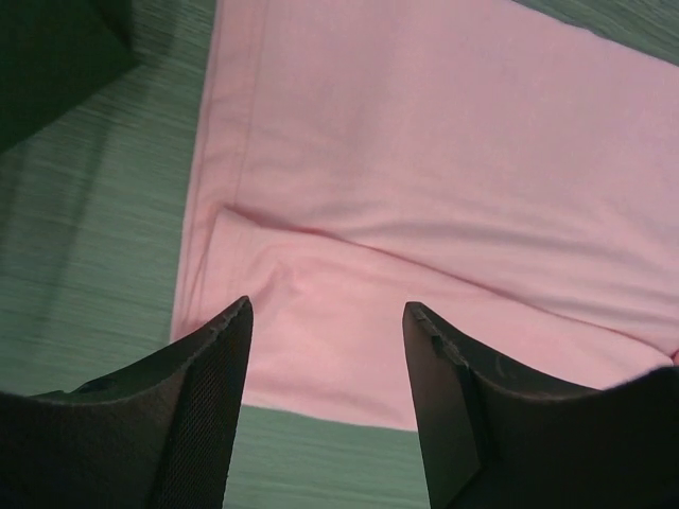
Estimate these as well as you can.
What is the forward (approach-axis) distance from the jaw tips to the pink cloth at (468, 158) in centimeters? Reply in plain English.
Counting only the direction the gripper points, the pink cloth at (468, 158) is ahead of the jaw tips by 14 centimeters.
Determine whether the gripper is lined up with the pink cloth at (468, 158) to a tolerance of 4 centimeters. Answer yes or no.
no
